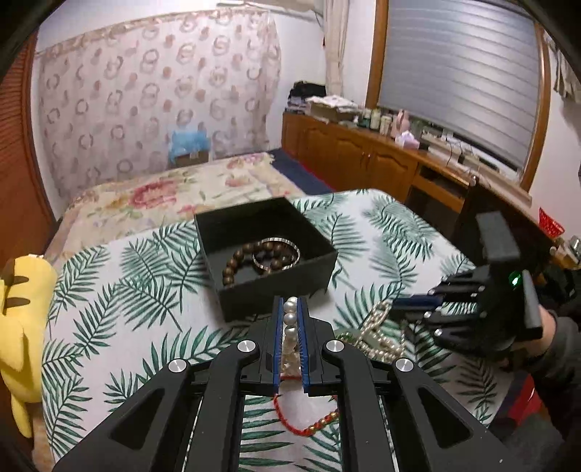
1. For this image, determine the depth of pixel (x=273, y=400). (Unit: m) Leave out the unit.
0.16
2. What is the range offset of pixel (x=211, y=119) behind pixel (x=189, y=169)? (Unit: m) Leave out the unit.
0.52
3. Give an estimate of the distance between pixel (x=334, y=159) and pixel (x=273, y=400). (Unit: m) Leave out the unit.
1.77
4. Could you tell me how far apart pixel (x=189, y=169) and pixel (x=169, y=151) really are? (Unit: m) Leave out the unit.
0.77
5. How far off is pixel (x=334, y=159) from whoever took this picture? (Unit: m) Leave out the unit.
1.68
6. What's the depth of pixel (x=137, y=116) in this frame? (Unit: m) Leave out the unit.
1.30
